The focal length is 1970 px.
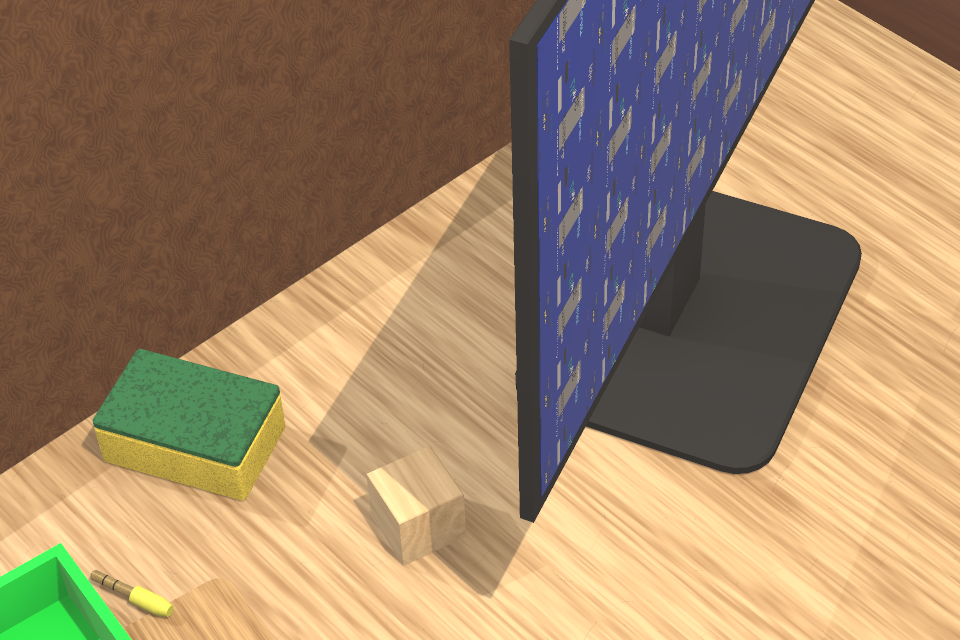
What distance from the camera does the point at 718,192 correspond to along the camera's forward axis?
4.385 ft

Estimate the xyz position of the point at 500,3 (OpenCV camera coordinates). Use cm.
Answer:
(1.8, -27.8, 173.3)

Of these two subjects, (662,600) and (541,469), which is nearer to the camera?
(541,469)

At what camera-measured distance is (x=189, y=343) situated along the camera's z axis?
169.1 cm

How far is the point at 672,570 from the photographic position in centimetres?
114.2

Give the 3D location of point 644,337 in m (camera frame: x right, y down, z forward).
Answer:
(0.104, 0.011, 1.250)

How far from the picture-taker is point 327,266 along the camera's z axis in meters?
1.314

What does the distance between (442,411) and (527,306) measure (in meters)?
0.328

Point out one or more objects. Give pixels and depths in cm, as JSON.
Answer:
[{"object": "monitor", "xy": [633, 214], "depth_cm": 103.1}, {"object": "sponge", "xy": [190, 423], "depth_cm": 117.5}]

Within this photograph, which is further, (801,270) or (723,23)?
(801,270)

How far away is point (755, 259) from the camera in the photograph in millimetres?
1293

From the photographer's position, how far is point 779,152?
4.514 ft

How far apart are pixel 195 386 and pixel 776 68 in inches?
16.54

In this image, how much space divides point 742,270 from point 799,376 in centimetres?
9.6

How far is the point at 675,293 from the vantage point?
1.229 metres

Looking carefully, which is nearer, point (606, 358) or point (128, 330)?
point (606, 358)

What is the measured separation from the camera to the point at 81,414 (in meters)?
1.642

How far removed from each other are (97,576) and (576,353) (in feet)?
1.076
